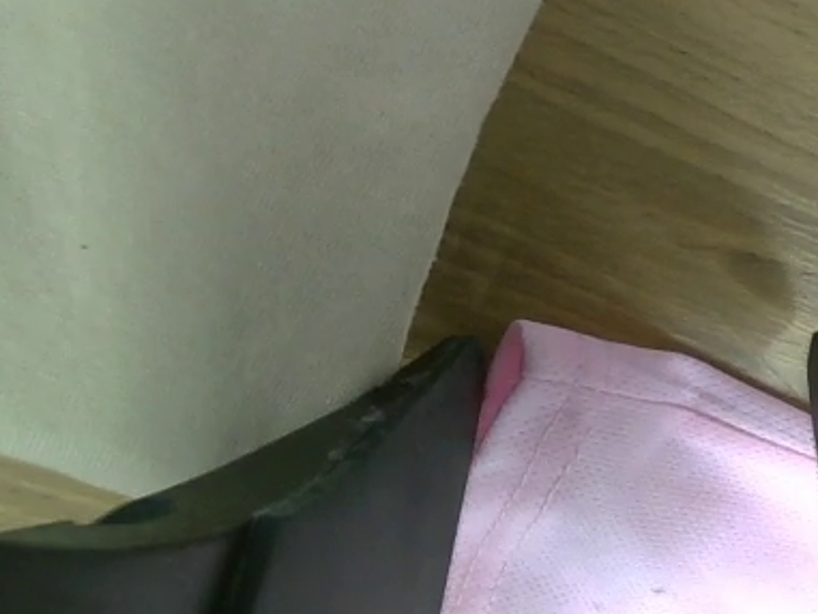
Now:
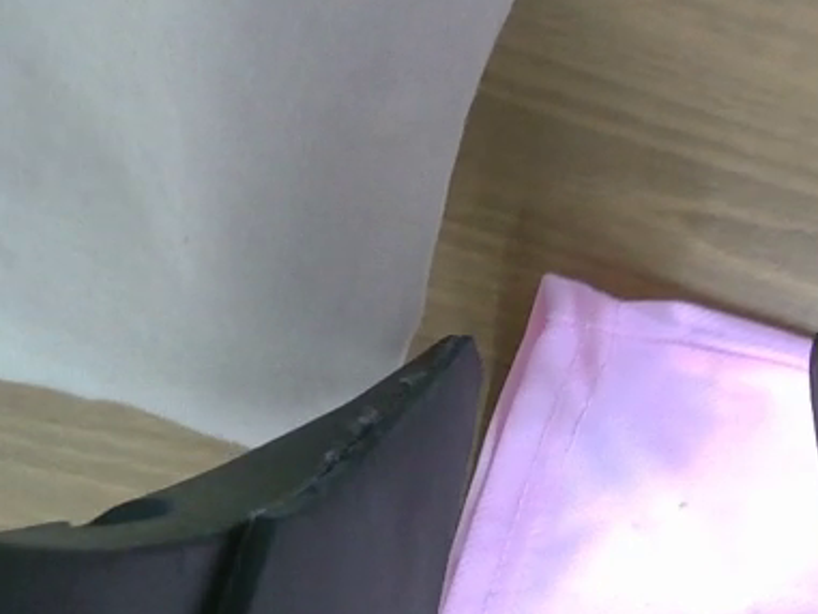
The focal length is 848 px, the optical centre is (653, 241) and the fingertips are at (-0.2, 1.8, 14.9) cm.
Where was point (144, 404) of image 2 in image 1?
[13, 452]
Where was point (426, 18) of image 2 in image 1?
out of view
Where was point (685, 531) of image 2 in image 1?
out of view
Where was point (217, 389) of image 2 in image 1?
[114, 442]
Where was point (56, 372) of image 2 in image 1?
out of view
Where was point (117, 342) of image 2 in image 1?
out of view
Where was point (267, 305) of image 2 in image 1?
[188, 342]
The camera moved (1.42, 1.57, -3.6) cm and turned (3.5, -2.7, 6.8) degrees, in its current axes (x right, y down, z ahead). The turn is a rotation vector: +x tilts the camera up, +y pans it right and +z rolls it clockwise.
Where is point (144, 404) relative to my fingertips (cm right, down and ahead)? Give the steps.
Same point in image 1: (13, 452)
Lens distortion: small
Without the rotation = (13, 452) rotated by (-3.5, 2.7, -6.8) degrees = (94, 571)
Shift in y = 571 − 404 = 167 px
Pixels from centre = 571 − 241 = 330 px
Depth = (focal length × move down − pixels from centre × move ahead) ÷ shift = (848 × 1.57 − 330 × (-3.6)) ÷ 167 = (1331.36 − (-1188)) ÷ 167 = 2519.36 ÷ 167 = 15.1 cm
Right of the camera ≈ -9.2 cm
Down from the camera ≈ 3.0 cm
From the fingertips = (right, down, depth) − fingertips = (-9.2, 3.0, 15.1) − (-0.2, 1.8, 14.9) = (-9.0, 1.2, 0.2) cm
If I closed now, would that point be between the fingertips? no
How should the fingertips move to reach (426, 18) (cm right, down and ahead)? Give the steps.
Same point in image 1: out of view, so can't triangulate
Depth ≈ 14.6 cm
Right of the camera = (x − centre x) × depth ÷ focal length = (426 − 653) × 14.6 ÷ 848 = -3.9 cm
Down from the camera = (y − centre y) × depth ÷ focal length = (18 − 241) × 14.6 ÷ 848 = -3.8 cm
From the fingertips = (right, down, depth) − fingertips = (-3.9, -3.8, 14.6) − (-0.2, 1.8, 14.9) = (-3.7, -5.6, -0.3) cm
If I closed now, would that point be between the fingertips? no
